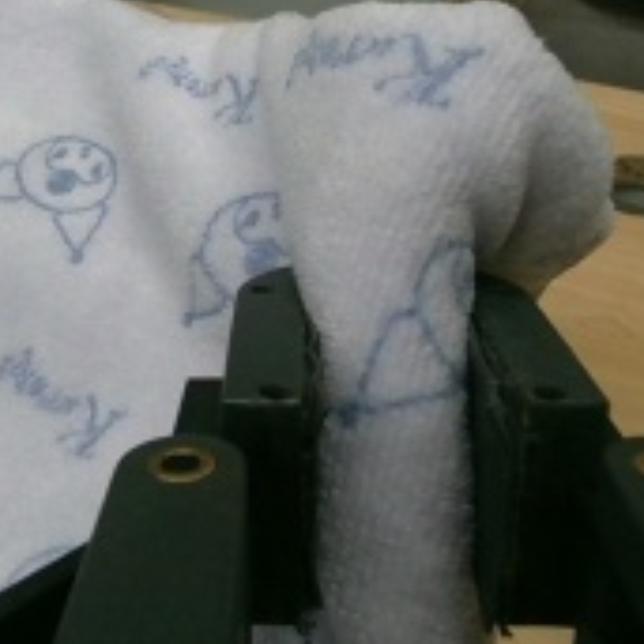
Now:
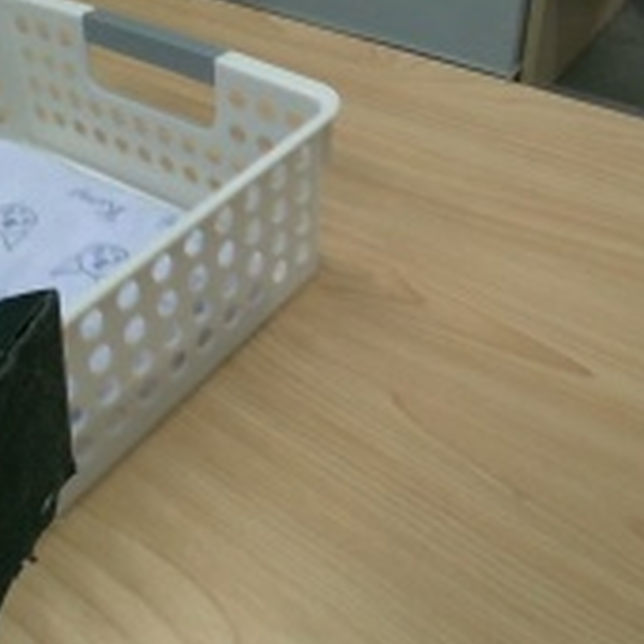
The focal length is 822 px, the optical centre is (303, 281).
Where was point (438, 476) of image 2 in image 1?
hidden
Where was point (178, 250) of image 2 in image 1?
hidden
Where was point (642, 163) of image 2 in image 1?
hidden
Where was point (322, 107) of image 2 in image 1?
hidden
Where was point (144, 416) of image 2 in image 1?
hidden
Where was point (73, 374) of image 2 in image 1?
out of view
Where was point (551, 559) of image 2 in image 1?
hidden
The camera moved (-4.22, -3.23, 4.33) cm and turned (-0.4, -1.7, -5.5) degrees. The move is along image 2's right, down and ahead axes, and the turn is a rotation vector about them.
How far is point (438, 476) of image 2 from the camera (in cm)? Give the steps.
Match in image 1: hidden, so can't triangulate
Depth: about 27.4 cm
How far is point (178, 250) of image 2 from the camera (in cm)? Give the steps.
Match in image 1: hidden, so can't triangulate
Depth: about 25.2 cm
